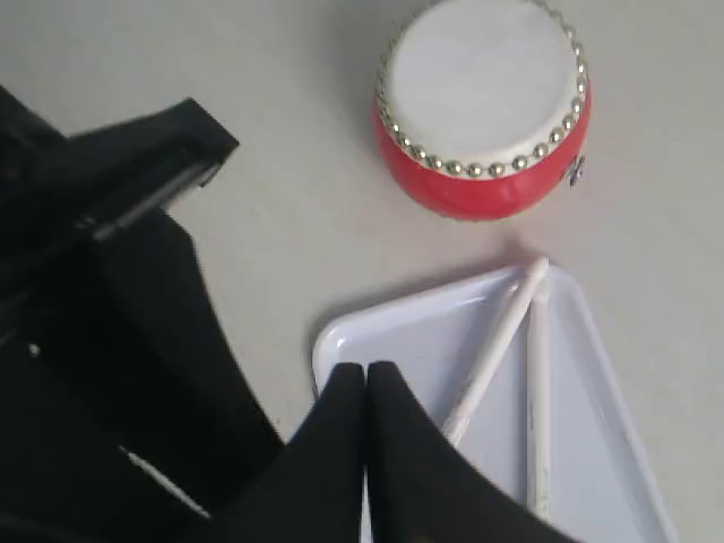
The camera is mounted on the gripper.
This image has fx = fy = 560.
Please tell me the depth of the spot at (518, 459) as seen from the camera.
approx. 38.4 cm

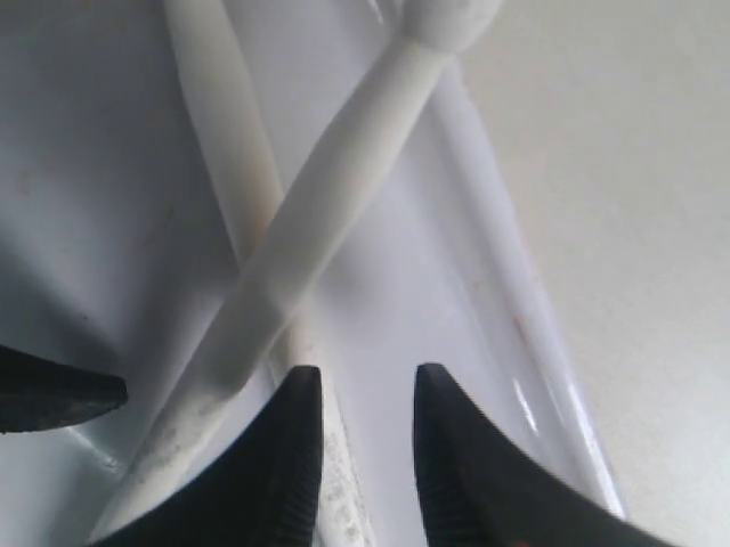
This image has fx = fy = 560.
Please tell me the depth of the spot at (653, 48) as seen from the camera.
approx. 12.1 cm

